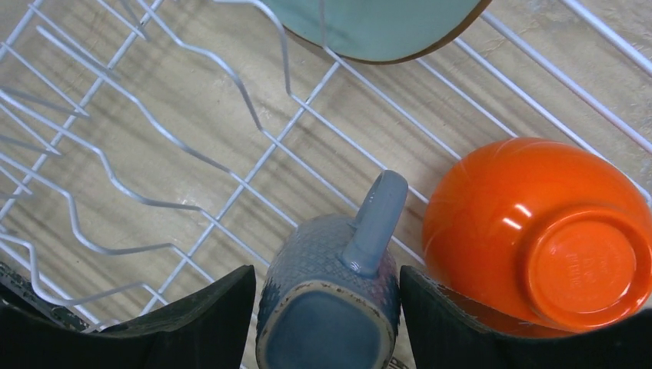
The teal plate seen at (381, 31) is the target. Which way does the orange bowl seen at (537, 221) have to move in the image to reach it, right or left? left
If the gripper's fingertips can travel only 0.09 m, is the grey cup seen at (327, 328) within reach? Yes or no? Yes.
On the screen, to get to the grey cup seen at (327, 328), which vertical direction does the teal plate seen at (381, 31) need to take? down
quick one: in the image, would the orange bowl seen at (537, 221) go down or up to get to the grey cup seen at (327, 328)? down
